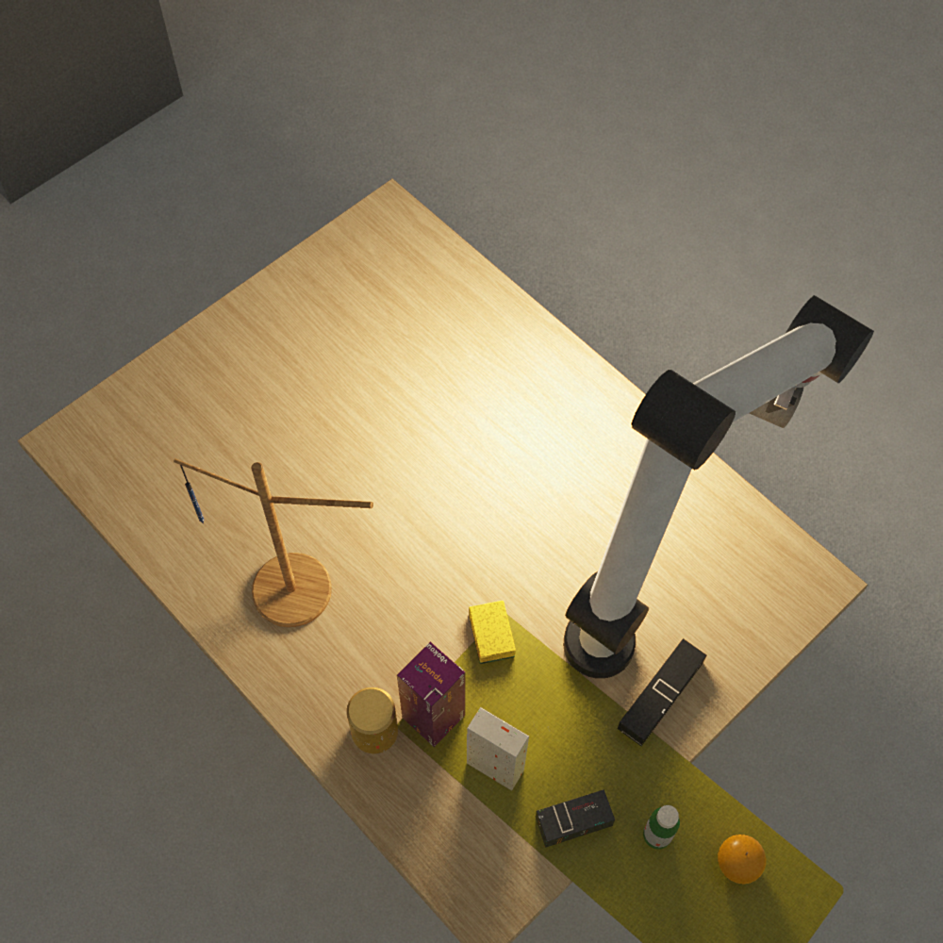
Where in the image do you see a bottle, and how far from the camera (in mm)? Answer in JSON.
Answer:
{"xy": [661, 827], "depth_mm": 1904}

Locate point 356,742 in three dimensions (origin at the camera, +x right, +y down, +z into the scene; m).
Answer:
(-0.178, 0.421, 2.031)

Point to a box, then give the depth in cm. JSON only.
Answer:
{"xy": [574, 818], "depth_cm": 197.0}

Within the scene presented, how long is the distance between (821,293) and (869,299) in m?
0.119

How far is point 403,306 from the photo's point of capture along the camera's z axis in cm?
246.5

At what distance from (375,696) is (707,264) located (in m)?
1.743

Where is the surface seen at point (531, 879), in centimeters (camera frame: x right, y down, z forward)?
(9.0, 61.3, 196.5)

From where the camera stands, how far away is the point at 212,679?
2.771 meters

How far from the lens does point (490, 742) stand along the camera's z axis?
188.2cm

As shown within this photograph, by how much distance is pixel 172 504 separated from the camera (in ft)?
7.423

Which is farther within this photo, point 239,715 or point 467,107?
point 467,107

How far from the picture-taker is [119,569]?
113.82 inches

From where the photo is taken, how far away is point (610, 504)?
226.9cm

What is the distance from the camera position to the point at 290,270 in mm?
2504

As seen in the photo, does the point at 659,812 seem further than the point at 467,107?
No

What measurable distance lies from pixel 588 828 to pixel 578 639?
30.3cm

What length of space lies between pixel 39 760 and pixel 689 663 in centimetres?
140.2

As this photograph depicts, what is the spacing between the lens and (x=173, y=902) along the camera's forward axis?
8.375 feet

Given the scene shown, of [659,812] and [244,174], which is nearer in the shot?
[659,812]
